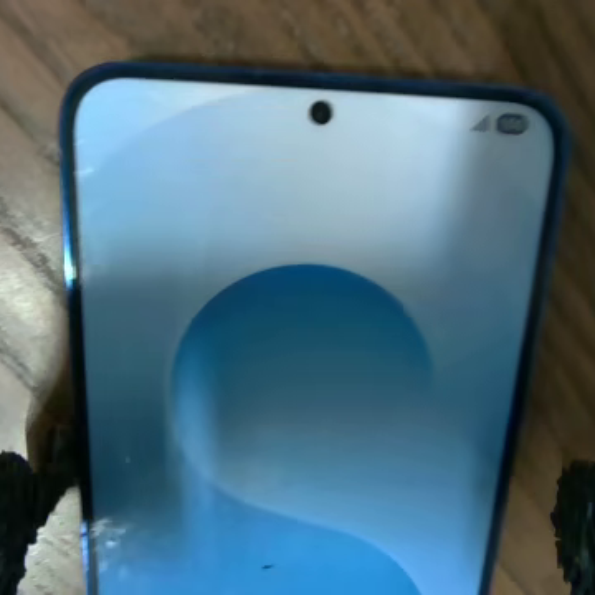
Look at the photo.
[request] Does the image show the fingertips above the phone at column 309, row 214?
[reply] no
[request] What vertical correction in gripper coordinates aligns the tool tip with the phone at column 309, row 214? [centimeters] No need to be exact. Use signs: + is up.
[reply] 5
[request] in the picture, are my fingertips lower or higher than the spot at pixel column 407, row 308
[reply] lower
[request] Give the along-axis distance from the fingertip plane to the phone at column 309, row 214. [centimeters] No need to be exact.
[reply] 1
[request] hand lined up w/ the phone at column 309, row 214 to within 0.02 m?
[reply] no
